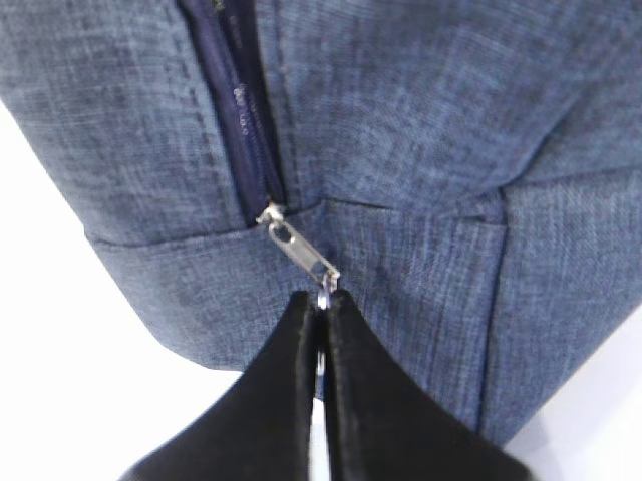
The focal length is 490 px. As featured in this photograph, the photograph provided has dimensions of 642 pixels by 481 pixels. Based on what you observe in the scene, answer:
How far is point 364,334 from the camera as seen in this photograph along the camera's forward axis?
0.095 metres

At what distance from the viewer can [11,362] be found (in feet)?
0.805

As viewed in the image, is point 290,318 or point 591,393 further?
point 591,393

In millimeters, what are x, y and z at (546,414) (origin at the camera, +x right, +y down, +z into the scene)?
(63, 54, 141)

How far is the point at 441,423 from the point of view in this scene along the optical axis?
0.068 meters

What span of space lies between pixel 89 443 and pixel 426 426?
18.3cm

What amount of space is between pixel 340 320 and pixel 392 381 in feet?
0.074

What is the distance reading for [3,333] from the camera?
0.263 m

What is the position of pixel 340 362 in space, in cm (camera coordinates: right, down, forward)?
(0.3, 2.4, 8.6)

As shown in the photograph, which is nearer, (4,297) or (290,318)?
(290,318)

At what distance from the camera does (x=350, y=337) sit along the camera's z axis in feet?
0.306

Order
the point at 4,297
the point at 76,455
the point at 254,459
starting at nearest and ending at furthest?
the point at 254,459 → the point at 76,455 → the point at 4,297

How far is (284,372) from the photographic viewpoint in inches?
3.23

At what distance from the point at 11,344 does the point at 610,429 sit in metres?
0.267

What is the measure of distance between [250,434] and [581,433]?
0.109 m

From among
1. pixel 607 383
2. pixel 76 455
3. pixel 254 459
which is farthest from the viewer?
pixel 76 455

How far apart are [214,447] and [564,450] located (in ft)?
0.363

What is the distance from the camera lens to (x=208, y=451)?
0.199 ft

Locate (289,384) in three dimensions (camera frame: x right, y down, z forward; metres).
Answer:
(-0.005, 0.026, 0.079)

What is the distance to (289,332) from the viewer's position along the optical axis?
95 millimetres

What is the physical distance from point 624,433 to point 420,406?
0.301 ft

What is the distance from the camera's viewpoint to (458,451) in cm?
6.1

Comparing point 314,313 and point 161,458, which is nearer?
point 161,458
